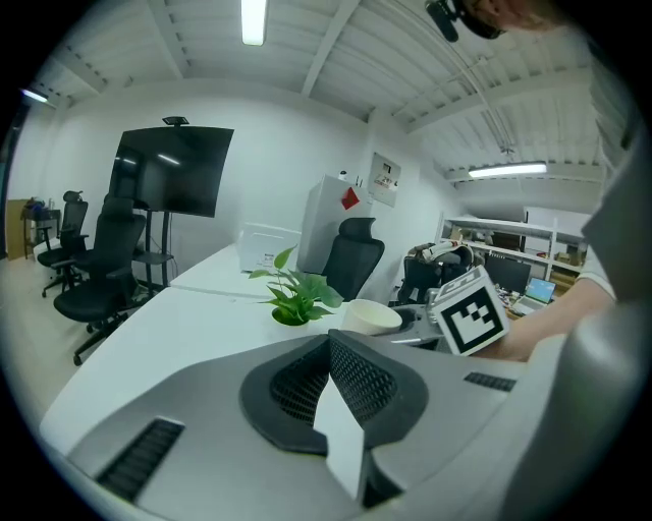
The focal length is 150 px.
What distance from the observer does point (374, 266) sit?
876mm

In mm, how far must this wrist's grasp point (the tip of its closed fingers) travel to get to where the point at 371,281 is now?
1994

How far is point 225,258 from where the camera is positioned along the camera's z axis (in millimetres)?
892

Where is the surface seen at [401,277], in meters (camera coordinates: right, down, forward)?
(1.158, 0.331, 2.298)

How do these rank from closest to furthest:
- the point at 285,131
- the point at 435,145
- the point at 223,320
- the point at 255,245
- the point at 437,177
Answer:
1. the point at 223,320
2. the point at 255,245
3. the point at 285,131
4. the point at 435,145
5. the point at 437,177

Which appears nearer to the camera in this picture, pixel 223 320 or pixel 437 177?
pixel 223 320

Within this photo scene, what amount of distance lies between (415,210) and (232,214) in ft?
7.843

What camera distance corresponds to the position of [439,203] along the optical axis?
2.547 meters

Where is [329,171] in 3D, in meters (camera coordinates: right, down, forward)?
(0.005, -1.038, 1.724)

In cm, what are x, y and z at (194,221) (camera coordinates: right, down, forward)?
(-144.8, -37.9, 131.0)

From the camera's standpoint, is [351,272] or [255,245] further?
[351,272]

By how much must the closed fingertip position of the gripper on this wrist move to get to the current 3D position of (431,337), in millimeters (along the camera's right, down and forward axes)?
(104, 35, 28)

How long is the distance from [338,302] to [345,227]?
83.5 centimetres

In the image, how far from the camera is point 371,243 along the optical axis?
0.934m

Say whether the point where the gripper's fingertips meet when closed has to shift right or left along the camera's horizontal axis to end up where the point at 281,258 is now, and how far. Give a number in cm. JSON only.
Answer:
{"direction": "left", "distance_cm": 13.1}

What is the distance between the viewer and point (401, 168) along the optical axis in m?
1.818

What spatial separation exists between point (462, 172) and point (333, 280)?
3350 millimetres

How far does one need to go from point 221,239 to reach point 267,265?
112.3 centimetres

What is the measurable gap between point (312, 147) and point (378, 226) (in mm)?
1267

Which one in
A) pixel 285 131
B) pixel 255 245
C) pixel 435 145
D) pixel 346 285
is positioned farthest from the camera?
pixel 435 145

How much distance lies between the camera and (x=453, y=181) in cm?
246.3

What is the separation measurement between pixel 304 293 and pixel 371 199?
1284mm

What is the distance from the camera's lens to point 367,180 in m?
1.678

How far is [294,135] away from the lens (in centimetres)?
149.2

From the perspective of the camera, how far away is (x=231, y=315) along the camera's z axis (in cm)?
40.7

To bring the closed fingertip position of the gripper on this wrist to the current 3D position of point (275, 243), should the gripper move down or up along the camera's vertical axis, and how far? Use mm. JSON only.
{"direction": "up", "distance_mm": 119}

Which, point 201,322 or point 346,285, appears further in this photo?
point 346,285
